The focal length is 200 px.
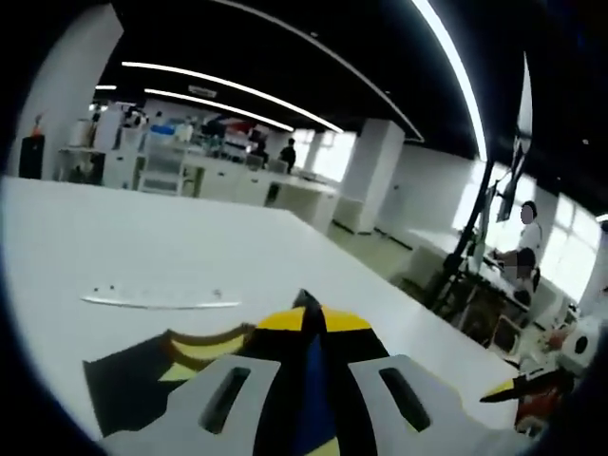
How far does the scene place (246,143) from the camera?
503.1 centimetres

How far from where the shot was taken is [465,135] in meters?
2.900

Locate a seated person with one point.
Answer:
[523,242]

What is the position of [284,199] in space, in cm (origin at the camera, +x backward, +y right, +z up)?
(-333.8, -46.7, 41.6)

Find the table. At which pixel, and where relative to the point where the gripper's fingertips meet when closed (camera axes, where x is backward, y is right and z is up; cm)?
(142, 237), offset (-23.1, -40.3, 1.7)

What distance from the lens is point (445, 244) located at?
1.869m

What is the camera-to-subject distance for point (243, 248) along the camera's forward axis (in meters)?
0.508

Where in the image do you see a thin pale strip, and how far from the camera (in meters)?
[157,302], 0.227 meters

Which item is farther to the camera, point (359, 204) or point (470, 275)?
point (359, 204)

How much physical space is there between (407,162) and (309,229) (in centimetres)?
450.2

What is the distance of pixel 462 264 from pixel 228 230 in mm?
775

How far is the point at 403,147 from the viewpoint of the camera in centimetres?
446.4

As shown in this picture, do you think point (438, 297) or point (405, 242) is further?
point (405, 242)

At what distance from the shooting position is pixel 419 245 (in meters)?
1.839

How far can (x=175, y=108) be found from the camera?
4.133 metres

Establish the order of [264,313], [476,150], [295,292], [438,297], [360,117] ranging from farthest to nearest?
[360,117]
[476,150]
[438,297]
[295,292]
[264,313]

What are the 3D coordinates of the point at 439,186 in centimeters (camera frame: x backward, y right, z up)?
(-380.3, 282.1, 82.8)

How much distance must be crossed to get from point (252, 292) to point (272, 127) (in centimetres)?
607.7

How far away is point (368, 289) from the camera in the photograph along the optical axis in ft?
1.642

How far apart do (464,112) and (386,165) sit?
81.56 inches
